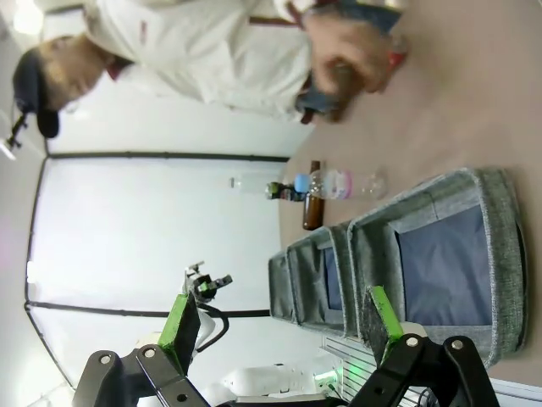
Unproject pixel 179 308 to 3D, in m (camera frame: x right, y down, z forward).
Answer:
(-0.039, 0.041, 0.120)

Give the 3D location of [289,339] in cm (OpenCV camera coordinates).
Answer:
(9.3, 68.7, 152.9)

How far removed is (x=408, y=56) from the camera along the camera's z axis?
0.46 m

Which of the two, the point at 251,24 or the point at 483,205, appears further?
the point at 251,24

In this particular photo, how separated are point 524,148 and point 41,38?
2.24 m

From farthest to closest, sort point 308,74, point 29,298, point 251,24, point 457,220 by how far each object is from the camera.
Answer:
point 29,298 > point 308,74 > point 251,24 > point 457,220

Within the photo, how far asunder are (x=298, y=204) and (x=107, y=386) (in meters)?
0.99

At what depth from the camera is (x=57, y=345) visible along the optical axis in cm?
135.5

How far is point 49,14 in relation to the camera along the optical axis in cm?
119.0

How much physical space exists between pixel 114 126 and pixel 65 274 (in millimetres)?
873

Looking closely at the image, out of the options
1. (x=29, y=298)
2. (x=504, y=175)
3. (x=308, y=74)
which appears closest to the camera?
(x=504, y=175)

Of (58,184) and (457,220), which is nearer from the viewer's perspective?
(457,220)

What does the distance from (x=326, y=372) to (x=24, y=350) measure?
180.7 centimetres

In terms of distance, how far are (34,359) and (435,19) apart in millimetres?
2399

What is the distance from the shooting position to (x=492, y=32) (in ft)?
0.90

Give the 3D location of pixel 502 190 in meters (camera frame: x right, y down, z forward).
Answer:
(0.253, -0.021, 0.269)

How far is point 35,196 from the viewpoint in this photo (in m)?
1.54

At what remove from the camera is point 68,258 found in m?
1.45

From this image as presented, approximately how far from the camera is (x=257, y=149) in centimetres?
177.7

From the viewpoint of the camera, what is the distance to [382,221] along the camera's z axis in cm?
49.7

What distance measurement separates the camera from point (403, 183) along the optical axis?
502mm

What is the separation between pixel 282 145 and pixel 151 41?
1238mm

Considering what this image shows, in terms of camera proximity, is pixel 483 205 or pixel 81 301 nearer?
pixel 483 205
